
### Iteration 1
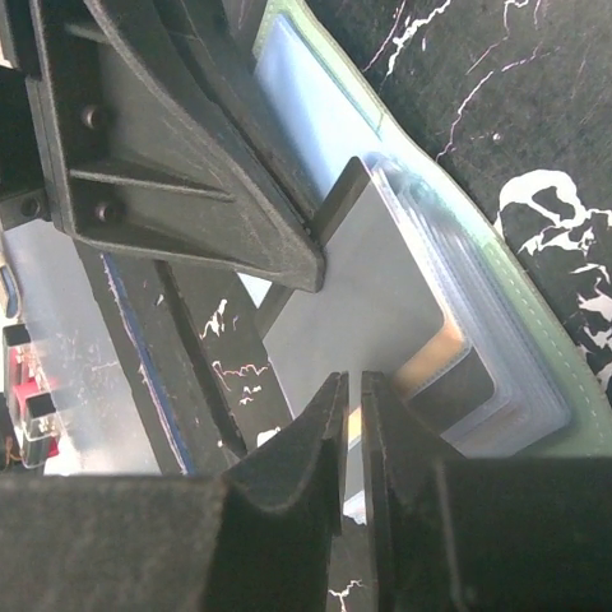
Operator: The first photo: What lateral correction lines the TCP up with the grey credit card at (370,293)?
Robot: 0.4 cm to the right.

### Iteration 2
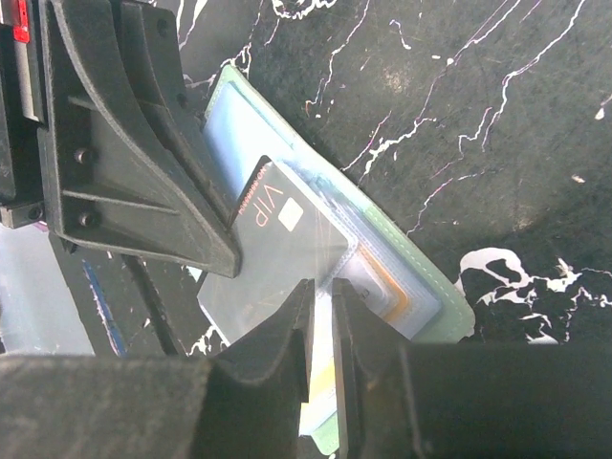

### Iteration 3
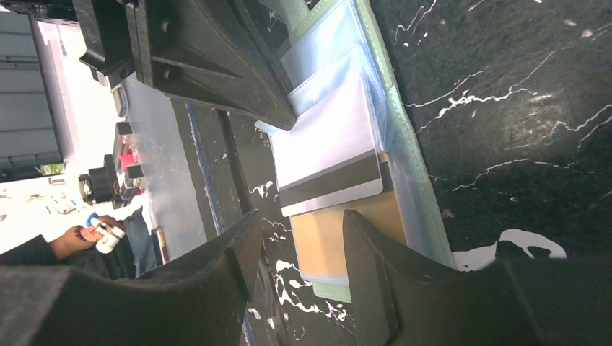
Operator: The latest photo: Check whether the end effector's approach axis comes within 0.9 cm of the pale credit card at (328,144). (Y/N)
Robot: N.
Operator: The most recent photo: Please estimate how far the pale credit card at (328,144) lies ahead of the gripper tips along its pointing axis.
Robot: 3.2 cm.
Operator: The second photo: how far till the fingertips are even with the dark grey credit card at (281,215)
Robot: 3.1 cm.
